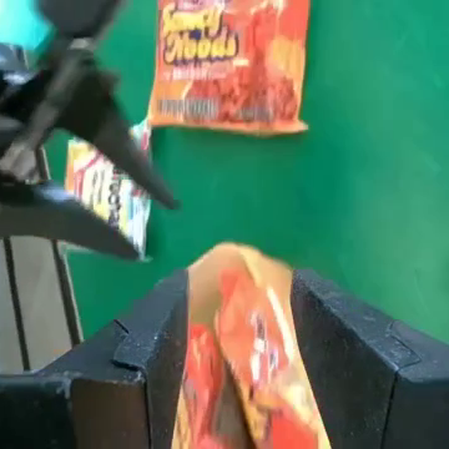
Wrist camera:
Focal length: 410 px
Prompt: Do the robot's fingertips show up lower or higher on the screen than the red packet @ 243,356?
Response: higher

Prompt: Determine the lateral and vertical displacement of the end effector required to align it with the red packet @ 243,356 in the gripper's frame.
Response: right 0.005 meters, down 0.086 meters

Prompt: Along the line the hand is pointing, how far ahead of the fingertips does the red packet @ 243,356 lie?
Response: around 0.085 meters

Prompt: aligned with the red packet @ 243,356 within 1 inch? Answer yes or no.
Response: no

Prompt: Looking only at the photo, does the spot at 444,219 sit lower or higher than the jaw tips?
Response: higher

